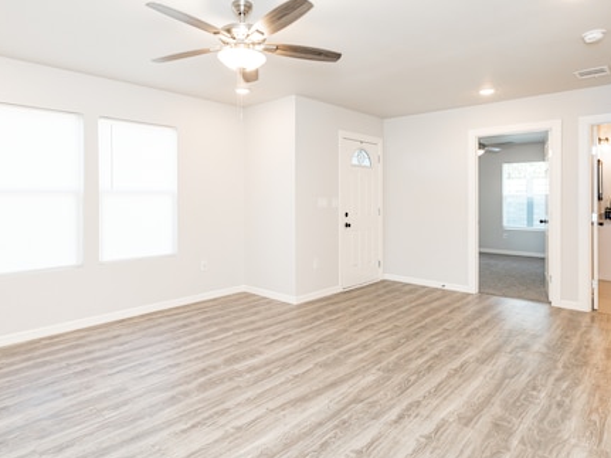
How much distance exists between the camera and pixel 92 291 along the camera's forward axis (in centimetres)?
407

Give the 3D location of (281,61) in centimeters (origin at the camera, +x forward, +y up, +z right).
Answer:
(364, 154, -23)

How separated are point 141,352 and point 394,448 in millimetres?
2181

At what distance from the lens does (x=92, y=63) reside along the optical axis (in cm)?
353

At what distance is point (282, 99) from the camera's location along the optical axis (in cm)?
501

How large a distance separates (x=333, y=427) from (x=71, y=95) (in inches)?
147

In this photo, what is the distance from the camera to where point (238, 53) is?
240cm

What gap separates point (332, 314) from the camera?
15.4 ft

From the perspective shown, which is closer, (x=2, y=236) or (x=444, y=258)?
(x=2, y=236)

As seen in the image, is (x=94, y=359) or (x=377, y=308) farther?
(x=377, y=308)

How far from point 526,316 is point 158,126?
463 centimetres

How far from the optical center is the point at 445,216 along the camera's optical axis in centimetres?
597

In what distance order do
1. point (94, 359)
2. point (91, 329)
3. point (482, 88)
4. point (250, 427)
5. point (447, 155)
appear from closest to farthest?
point (250, 427) → point (94, 359) → point (91, 329) → point (482, 88) → point (447, 155)

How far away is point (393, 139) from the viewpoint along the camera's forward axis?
6.40 m

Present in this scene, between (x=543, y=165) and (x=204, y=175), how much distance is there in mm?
7330

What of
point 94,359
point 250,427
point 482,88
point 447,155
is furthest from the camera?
point 447,155

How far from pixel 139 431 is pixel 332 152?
13.4 feet

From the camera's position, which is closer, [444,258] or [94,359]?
[94,359]

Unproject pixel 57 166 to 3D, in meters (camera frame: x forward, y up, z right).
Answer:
(3.77, 0.62, -2.45)

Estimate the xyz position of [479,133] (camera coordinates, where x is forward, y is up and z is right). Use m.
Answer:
(5.65, 1.29, 2.31)

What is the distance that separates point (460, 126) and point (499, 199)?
4.40 m

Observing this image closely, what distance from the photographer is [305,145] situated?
5.06 m

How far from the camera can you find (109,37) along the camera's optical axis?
9.72ft
